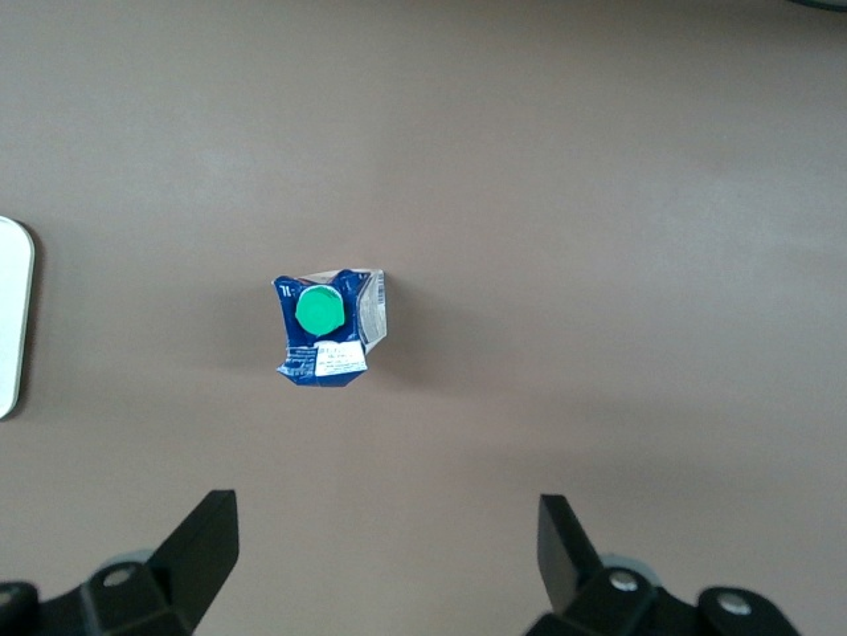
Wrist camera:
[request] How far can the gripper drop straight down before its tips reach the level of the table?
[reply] about 38.9 cm
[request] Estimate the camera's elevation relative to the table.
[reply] about 54.5 cm
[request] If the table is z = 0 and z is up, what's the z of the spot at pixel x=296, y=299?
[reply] about 19.3 cm
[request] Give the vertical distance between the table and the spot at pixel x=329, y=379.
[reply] about 19.6 cm
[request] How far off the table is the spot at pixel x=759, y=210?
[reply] about 0.0 cm
